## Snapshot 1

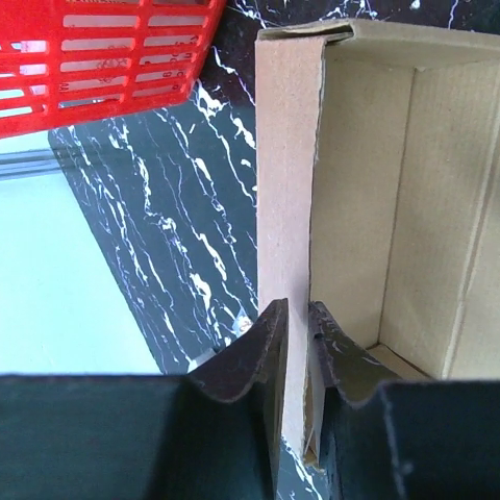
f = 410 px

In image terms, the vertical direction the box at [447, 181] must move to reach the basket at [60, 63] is up.
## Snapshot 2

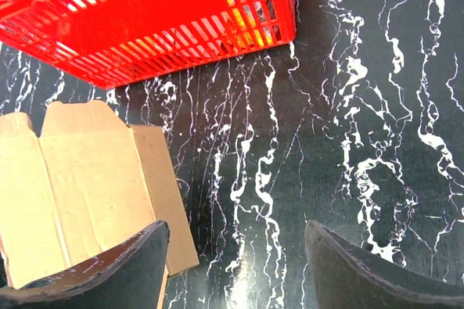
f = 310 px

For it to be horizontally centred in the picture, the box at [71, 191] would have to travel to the right.
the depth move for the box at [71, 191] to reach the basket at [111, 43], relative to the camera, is farther
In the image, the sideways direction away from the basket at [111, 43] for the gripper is right.
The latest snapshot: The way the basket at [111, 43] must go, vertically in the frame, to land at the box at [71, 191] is down.
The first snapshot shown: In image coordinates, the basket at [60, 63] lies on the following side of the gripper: left.
